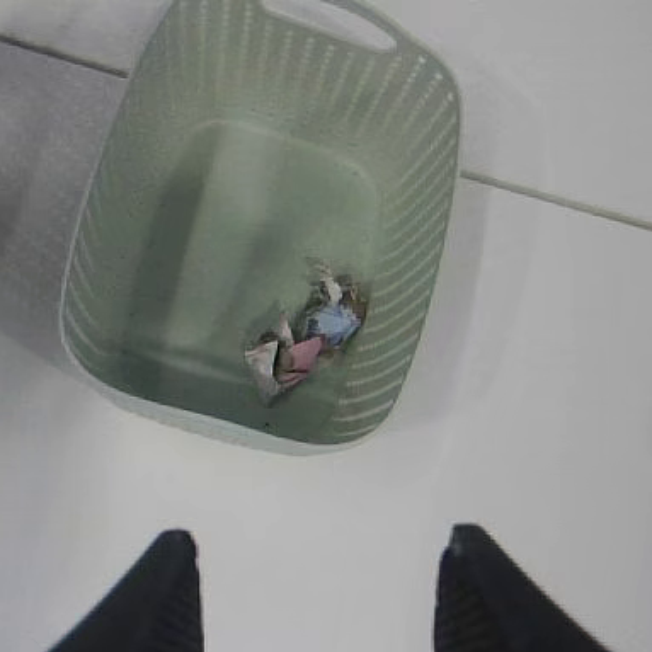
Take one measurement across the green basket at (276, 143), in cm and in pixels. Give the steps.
Actual size ≈ 15.8 cm
Edge pixels: (98, 169), (439, 259)
Size in pixels = sqrt((439 - 98)^2 + (259 - 169)^2) = 353 px
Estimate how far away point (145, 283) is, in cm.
44.1
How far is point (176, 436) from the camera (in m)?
0.425
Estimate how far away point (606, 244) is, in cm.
50.4
